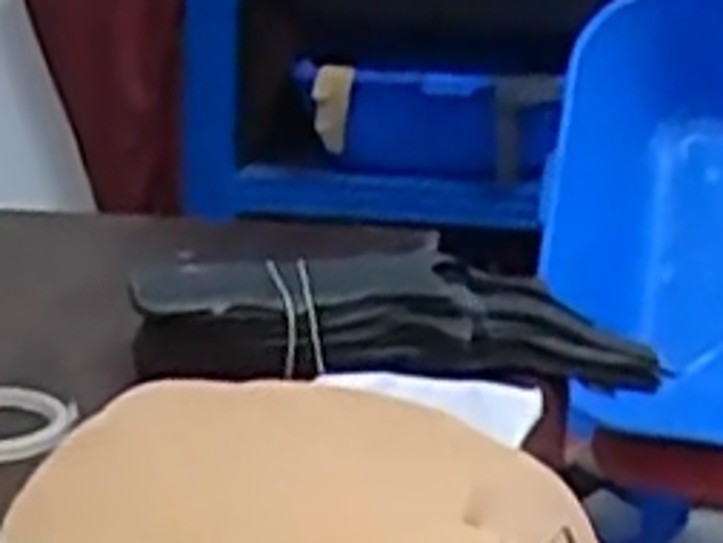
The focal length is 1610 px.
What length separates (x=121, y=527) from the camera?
712mm

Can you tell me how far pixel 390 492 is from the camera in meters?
0.736

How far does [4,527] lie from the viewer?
72.5cm

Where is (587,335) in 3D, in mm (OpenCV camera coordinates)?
(142, 40, 1014)

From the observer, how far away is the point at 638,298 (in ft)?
5.841

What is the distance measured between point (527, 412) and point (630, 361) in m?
0.117

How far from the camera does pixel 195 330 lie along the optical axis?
2.972 feet

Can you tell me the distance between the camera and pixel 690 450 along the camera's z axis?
1.581 meters

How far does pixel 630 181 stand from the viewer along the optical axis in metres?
1.815

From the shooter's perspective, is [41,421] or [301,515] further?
[41,421]

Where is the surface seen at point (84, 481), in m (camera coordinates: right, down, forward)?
(-0.128, 0.097, 0.743)

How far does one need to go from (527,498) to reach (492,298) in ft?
0.847

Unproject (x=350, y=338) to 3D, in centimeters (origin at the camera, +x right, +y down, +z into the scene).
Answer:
(-0.7, 3.9, 93.9)

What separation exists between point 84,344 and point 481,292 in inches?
10.05

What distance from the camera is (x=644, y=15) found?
1.812 m

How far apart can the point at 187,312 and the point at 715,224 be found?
1.044 meters

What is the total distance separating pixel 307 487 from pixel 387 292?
10.07 inches

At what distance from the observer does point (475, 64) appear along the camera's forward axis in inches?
96.00
